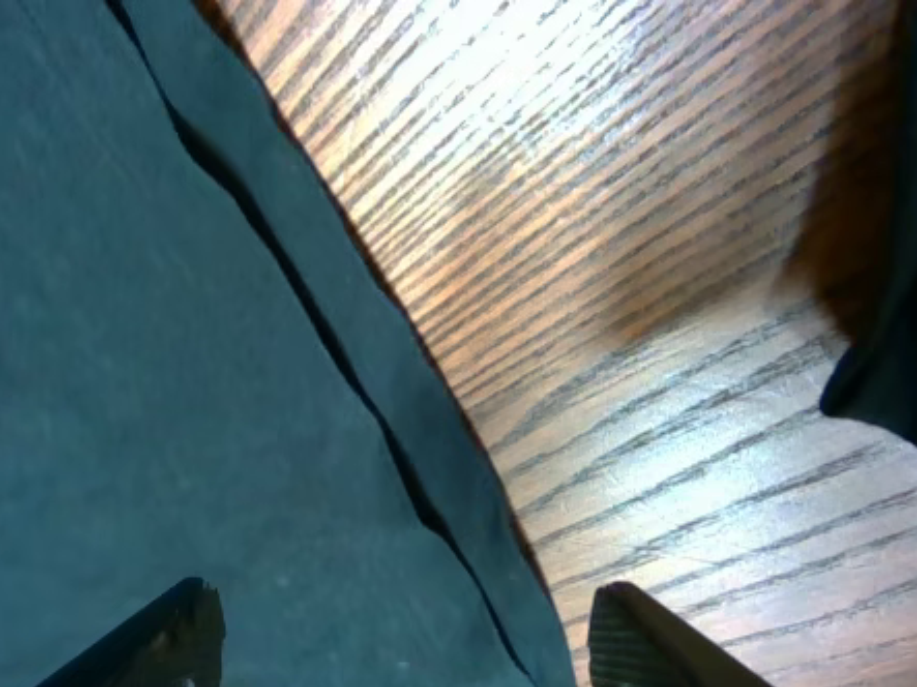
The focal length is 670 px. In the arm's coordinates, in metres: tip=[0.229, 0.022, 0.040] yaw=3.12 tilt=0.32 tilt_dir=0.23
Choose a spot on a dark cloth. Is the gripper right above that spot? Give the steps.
Dark cloth: at (100, 400)
Where the gripper would land: (482, 426)
Offset right in the image ~ -0.102 m
Offset up in the image ~ -0.015 m, ignoring height (the point only appears above the landing spot because of the viewpoint)
Image right, in the arm's axes = (cos(yaw), sin(yaw)) = (cos(3.12), sin(3.12)) = (-1.000, 0.022)
Image up, in the arm's axes = (-sin(yaw), cos(yaw)) = (-0.022, -1.000)
Move = offset right * image right + offset up * image up = -0.102 * (-1.000, 0.022) + (-0.015) * (-0.022, -1.000) = (0.102, 0.013) m
Goal = tip + move = (0.229, 0.022) + (0.102, 0.013) = (0.331, 0.035) m
Distance to move = sqrt(0.102**2 + 0.013**2) = 0.103 m
Lined up (within 0.02 m)? 0.103 >= 0.02, so no
